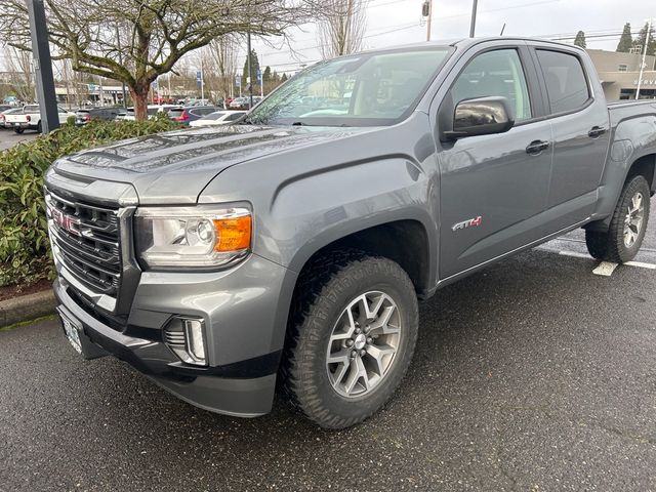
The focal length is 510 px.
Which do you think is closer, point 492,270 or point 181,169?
point 181,169

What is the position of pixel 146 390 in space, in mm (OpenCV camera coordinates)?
(-1017, 805, 2879)

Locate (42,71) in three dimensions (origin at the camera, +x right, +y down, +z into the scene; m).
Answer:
(-3.52, -2.16, 6.35)

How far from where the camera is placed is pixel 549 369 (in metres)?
3.04

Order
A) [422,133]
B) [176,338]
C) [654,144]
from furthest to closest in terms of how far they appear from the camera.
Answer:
1. [654,144]
2. [422,133]
3. [176,338]

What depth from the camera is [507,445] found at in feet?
7.76

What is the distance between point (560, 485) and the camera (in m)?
2.12

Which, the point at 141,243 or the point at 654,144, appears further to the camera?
the point at 654,144

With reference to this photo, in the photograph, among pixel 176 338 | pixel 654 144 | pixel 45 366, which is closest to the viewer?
pixel 176 338

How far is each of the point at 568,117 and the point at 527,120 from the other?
1.74 ft

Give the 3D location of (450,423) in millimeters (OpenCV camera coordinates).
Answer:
(602, 874, 2531)

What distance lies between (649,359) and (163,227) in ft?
9.70

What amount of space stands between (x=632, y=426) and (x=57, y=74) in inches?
1463

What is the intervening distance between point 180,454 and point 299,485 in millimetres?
587

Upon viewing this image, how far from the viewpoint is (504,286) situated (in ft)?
14.5

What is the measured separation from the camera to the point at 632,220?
4801mm

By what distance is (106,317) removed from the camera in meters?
2.15

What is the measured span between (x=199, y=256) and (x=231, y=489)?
993 mm

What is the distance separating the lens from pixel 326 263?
232 centimetres

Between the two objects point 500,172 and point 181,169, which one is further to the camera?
point 500,172

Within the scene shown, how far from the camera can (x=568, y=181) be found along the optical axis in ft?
12.0

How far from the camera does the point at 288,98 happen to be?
11.8 ft

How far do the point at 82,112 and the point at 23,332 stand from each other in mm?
30196
